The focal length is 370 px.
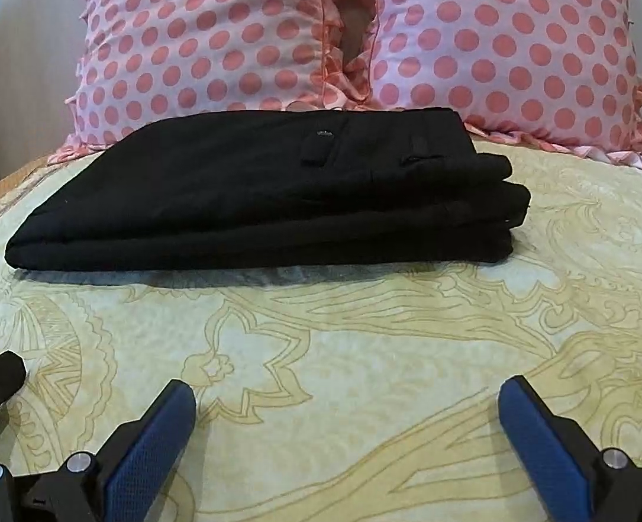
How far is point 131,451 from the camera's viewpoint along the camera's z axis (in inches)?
2.78

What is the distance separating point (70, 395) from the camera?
0.114 m

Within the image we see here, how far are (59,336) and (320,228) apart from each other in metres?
0.137

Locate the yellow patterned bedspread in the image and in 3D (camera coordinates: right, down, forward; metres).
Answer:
(408, 369), at (0.030, 0.038, 0.121)

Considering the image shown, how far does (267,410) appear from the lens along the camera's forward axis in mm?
111

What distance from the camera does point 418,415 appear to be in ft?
0.344

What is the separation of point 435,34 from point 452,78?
0.191 feet

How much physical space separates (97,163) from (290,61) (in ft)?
0.862

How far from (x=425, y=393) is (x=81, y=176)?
0.299m

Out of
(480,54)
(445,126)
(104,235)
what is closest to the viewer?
(104,235)

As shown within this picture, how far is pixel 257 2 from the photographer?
14.95 inches

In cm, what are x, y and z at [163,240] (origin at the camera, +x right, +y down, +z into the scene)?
(-7.5, -1.0, 16.3)

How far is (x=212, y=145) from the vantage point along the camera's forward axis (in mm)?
284

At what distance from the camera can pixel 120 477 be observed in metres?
0.062

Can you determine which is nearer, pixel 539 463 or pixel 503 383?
pixel 539 463

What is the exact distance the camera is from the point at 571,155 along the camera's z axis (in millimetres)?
341

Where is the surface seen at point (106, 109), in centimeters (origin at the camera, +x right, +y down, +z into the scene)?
(-31.8, -22.5, 43.6)

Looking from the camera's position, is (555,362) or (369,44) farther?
(369,44)
